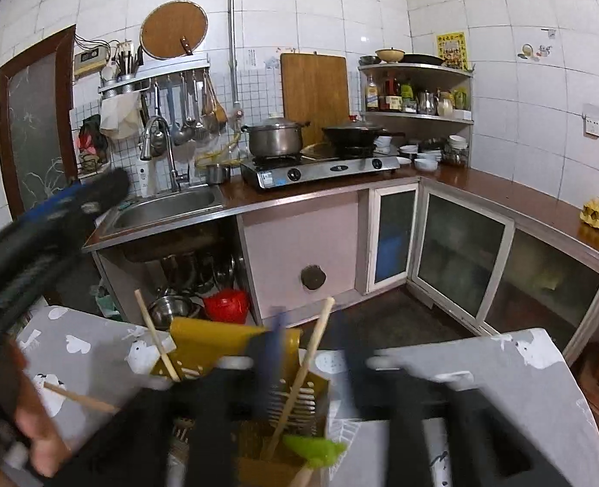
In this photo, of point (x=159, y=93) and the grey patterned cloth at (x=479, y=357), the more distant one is point (x=159, y=93).
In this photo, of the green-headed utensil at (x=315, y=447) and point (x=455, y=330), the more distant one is point (x=455, y=330).
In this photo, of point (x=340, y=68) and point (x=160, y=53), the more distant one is point (x=340, y=68).
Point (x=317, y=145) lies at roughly 147.6 cm from the camera.
